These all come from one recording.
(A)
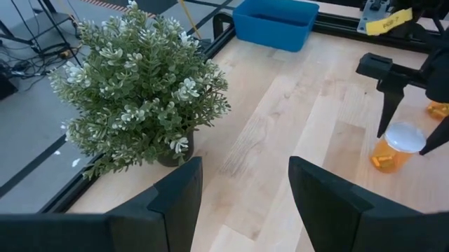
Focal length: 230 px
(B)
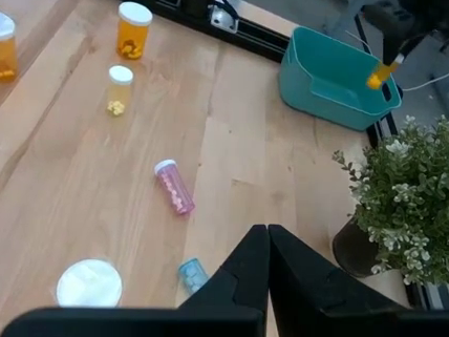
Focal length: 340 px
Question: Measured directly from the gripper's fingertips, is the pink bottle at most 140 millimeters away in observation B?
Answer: No

